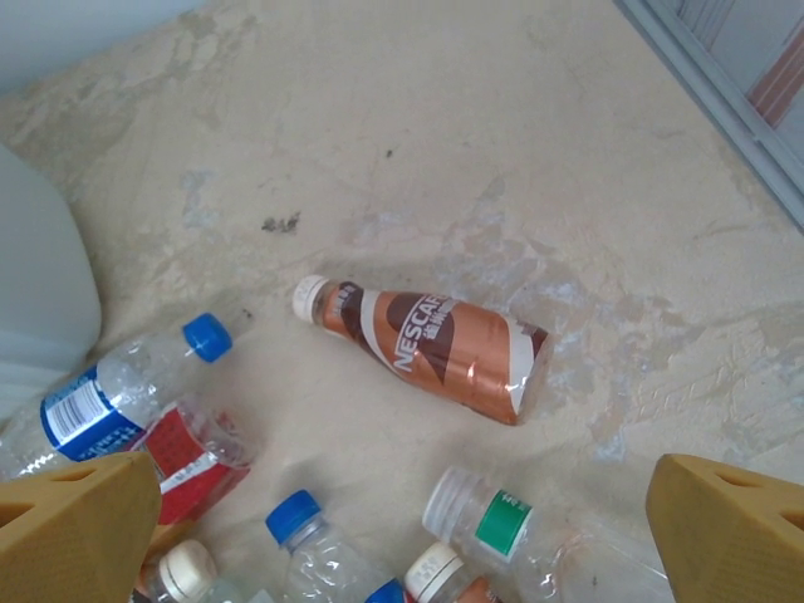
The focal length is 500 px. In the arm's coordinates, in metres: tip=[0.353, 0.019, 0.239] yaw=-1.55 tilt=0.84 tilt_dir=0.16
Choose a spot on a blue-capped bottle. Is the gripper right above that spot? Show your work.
Blue-capped bottle: pixel (328, 572)
Going straight down, the gripper lands at: (460, 483)
Error right in the image ~ -0.075 m
Error up in the image ~ -0.046 m
Image right, in the arm's axes = (cos(yaw), sin(yaw)) = (cos(-1.55), sin(-1.55)) = (0.021, -1.000)
Image up, in the arm's axes = (-sin(yaw), cos(yaw)) = (1.000, 0.021)
Move = error right * image right + error up * image up = -0.075 * (0.021, -1.000) + (-0.046) * (1.000, 0.021) = (-0.048, 0.074) m
New position = tip + move = (0.353, 0.019) + (-0.048, 0.074) = (0.305, 0.093) m
Distance to move = sqrt((-0.048)**2 + 0.074**2) = 0.088 m
Lined up (within 0.02 m)? 0.088 >= 0.02, so no
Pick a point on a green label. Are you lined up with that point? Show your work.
Green label: pixel (506, 514)
Going straight down, the gripper lands at: (460, 483)
Error right in the image ~ 0.024 m
Error up in the image ~ -0.015 m
Image right, in the arm's axes = (cos(yaw), sin(yaw)) = (cos(-1.55), sin(-1.55)) = (0.021, -1.000)
Image up, in the arm's axes = (-sin(yaw), cos(yaw)) = (1.000, 0.021)
Move = error right * image right + error up * image up = 0.024 * (0.021, -1.000) + (-0.015) * (1.000, 0.021) = (-0.014, -0.024) m
New position = tip + move = (0.353, 0.019) + (-0.014, -0.024) = (0.339, -0.005) m
Distance to move = sqrt((-0.014)**2 + (-0.024)**2) = 0.028 m
Lined up (within 0.02 m)? 0.028 >= 0.02, so no
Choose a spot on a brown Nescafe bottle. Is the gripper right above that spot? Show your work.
Brown Nescafe bottle: pixel (465, 352)
Going straight down, the gripper lands at: (460, 483)
Error right in the image ~ 0.007 m
Error up in the image ~ 0.066 m
Image right, in the arm's axes = (cos(yaw), sin(yaw)) = (cos(-1.55), sin(-1.55)) = (0.021, -1.000)
Image up, in the arm's axes = (-sin(yaw), cos(yaw)) = (1.000, 0.021)
Move = error right * image right + error up * image up = 0.007 * (0.021, -1.000) + 0.066 * (1.000, 0.021) = (0.066, -0.006) m
New position = tip + move = (0.353, 0.019) + (0.066, -0.006) = (0.419, 0.013) m
Distance to move = sqrt(0.066**2 + (-0.006)**2) = 0.066 m
Lined up (within 0.02 m)? 0.066 >= 0.02, so no
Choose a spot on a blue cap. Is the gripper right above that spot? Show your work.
Blue cap: pixel (207, 336)
Going straight down, the gripper lands at: (460, 483)
Error right in the image ~ -0.157 m
Error up in the image ~ 0.088 m
Image right, in the arm's axes = (cos(yaw), sin(yaw)) = (cos(-1.55), sin(-1.55)) = (0.021, -1.000)
Image up, in the arm's axes = (-sin(yaw), cos(yaw)) = (1.000, 0.021)
Move = error right * image right + error up * image up = -0.157 * (0.021, -1.000) + 0.088 * (1.000, 0.021) = (0.085, 0.159) m
New position = tip + move = (0.353, 0.019) + (0.085, 0.159) = (0.438, 0.178) m
Distance to move = sqrt(0.085**2 + 0.159**2) = 0.180 m
Lined up (within 0.02 m)? 0.180 >= 0.02, so no
